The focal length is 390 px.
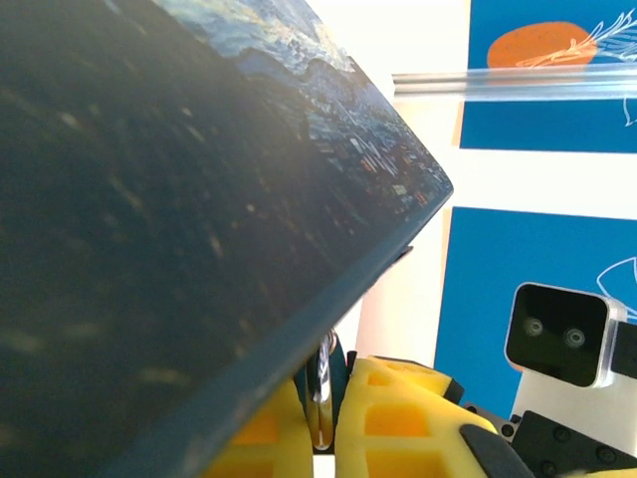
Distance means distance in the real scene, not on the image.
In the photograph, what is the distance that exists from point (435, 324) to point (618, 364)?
508 millimetres

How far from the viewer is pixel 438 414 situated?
66mm

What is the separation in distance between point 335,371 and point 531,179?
70.3 centimetres

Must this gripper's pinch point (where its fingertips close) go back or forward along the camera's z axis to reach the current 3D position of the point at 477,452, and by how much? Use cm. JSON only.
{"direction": "back", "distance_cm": 3.8}

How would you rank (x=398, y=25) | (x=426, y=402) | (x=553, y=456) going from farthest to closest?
1. (x=398, y=25)
2. (x=553, y=456)
3. (x=426, y=402)

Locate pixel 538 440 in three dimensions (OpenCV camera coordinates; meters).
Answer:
(0.097, 0.090, 0.171)

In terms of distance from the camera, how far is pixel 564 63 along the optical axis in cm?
65.4

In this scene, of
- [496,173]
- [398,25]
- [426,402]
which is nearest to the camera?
[426,402]

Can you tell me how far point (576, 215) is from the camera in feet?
2.093

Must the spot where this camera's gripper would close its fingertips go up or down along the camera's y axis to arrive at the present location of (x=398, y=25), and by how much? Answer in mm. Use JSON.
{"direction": "up", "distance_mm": 372}

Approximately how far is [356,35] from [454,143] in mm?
316

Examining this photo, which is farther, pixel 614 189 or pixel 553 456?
pixel 614 189

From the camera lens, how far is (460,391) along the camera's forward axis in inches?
7.66

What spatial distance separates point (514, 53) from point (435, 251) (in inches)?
14.07

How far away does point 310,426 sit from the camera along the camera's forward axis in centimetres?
6.5

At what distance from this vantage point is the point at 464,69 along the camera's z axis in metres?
0.703

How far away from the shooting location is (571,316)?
179 mm

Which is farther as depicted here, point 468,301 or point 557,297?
point 468,301

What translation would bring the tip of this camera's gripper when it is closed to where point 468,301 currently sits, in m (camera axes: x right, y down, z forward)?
(0.248, 0.073, 0.561)

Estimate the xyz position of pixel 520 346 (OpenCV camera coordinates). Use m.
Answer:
(0.100, 0.054, 0.193)

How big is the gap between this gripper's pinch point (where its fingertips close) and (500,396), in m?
0.624

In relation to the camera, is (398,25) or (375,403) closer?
(375,403)

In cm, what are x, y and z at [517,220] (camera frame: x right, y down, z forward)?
(33.6, -2.8, 66.3)

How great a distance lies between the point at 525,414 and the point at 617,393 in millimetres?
38

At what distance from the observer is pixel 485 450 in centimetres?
5.6

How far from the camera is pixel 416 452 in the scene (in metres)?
0.058
